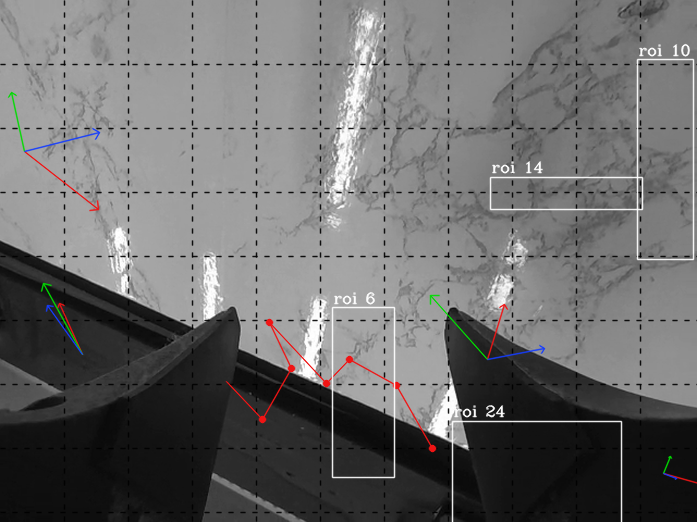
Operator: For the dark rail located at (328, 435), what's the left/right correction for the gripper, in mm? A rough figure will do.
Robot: 11mm to the left
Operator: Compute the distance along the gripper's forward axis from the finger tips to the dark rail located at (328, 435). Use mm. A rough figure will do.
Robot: 19mm
